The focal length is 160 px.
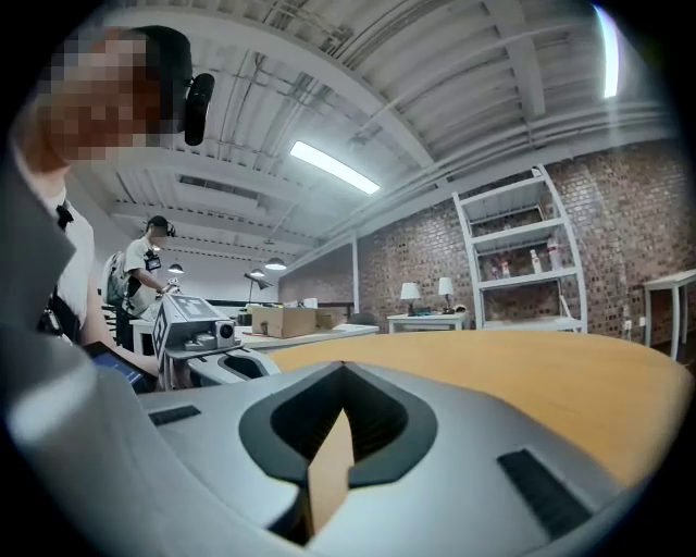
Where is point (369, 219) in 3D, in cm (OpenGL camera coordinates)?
(47.2, 114.4, -317.1)

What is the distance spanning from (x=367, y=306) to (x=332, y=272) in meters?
1.352

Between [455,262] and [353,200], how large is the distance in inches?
81.08

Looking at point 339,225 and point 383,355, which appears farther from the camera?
point 339,225

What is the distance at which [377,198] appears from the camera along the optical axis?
8.230 ft

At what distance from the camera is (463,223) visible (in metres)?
1.343

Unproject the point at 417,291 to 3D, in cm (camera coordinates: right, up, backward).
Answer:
(73.7, -15.4, -160.9)

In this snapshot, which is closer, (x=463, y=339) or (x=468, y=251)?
(x=463, y=339)

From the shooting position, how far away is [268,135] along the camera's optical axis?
153.2 cm

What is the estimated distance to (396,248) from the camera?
2646 mm

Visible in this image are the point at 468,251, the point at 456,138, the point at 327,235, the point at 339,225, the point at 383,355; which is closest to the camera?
the point at 383,355

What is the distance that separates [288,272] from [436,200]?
4854 millimetres

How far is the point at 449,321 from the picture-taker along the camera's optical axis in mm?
1299

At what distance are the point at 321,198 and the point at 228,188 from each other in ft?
5.324

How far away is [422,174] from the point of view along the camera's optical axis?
184.5cm

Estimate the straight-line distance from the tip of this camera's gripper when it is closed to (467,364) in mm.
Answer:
370

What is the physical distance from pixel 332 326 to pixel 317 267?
3727 millimetres

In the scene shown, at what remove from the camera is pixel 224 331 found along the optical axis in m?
0.166

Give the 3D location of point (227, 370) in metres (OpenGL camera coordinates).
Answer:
(-0.108, -0.087, -0.119)

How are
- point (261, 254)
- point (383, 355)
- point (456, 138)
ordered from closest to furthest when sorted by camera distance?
point (383, 355) < point (456, 138) < point (261, 254)

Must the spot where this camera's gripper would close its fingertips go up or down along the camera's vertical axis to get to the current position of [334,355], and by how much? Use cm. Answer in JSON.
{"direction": "down", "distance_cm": 18.8}

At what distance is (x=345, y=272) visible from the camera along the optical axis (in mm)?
3607

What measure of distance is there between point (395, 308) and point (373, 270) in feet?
2.676

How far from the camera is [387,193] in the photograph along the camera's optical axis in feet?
7.644

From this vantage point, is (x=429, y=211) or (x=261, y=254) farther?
(x=261, y=254)

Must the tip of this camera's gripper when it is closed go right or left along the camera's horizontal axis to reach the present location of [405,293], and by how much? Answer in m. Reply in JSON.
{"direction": "right", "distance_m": 0.622}

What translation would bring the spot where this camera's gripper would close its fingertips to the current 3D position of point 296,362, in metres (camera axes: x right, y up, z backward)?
(-0.124, -0.177, -0.289)
